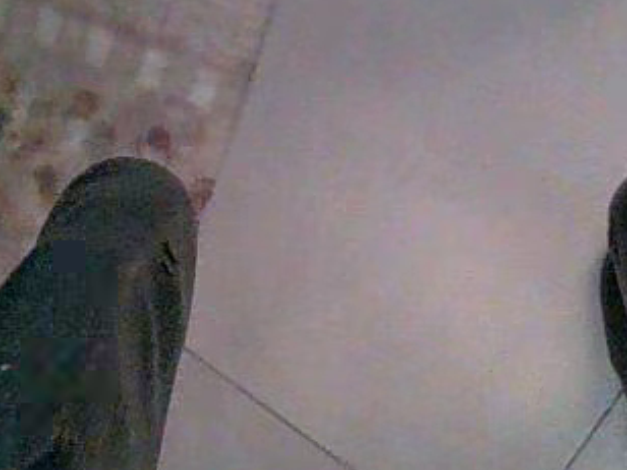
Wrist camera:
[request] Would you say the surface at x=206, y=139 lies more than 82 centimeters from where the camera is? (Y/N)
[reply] N
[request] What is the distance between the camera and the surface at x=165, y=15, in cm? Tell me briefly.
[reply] Its depth is about 65.2 centimeters.
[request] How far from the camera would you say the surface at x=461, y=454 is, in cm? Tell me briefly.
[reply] I'd estimate 63.2 centimeters.
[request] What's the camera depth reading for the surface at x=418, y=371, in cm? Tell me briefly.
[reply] I'd estimate 63.4 centimeters.
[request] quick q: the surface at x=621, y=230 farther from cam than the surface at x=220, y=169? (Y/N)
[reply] N
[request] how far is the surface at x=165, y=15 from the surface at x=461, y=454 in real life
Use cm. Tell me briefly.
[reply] Looks like 40.5 centimeters.
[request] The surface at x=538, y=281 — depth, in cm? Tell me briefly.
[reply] About 60.5 centimeters from the camera.
